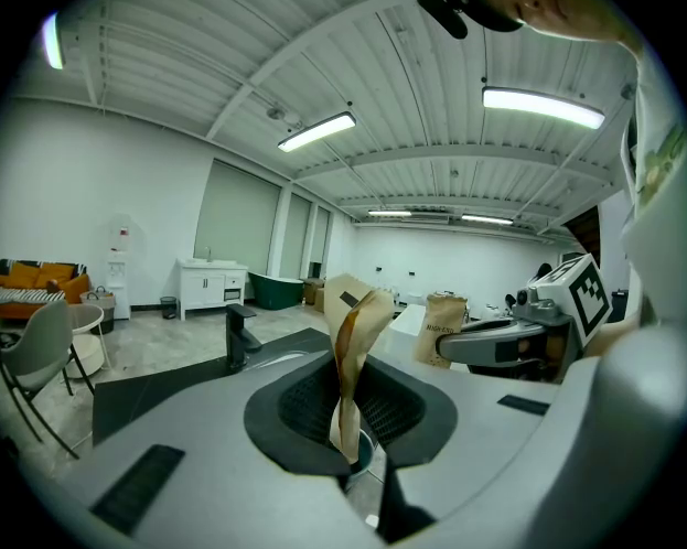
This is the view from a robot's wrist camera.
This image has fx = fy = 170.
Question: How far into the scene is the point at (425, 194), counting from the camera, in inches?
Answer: Roughly 144.9in

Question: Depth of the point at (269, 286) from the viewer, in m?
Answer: Roughly 2.994m

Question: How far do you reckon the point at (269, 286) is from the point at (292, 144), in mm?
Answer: Roughly 2403mm

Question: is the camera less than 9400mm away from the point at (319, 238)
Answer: Yep

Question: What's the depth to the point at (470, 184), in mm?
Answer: Roughly 2672mm

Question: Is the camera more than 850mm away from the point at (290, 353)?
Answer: Nope

